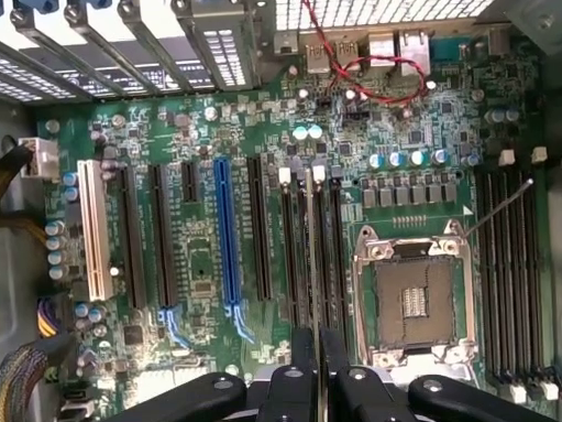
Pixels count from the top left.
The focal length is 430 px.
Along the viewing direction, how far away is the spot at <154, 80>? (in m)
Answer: The spot at <154, 80> sits about 0.246 metres away.
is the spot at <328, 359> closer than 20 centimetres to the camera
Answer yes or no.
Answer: Yes
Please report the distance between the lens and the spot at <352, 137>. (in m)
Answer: The spot at <352, 137> sits about 0.278 metres away.
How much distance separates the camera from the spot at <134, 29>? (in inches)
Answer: About 7.0 inches from the camera.
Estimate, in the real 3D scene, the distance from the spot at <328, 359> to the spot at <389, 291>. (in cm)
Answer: They're about 16.2 centimetres apart.
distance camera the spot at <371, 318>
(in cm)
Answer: Approximately 27.9 centimetres.
